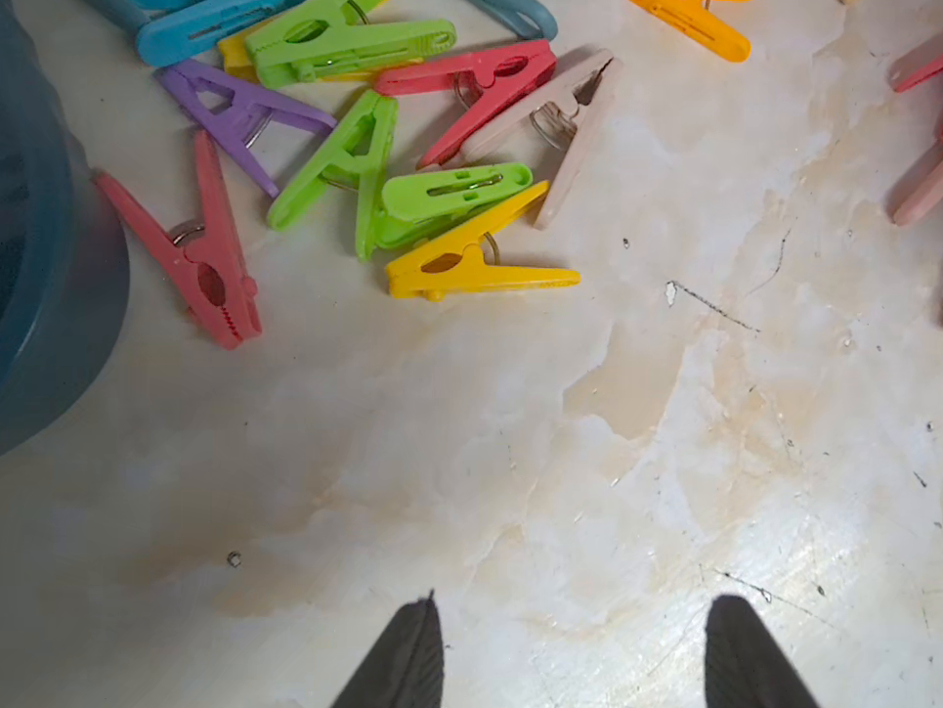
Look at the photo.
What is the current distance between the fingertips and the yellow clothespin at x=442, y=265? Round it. 5 in
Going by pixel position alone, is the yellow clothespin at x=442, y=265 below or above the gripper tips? above
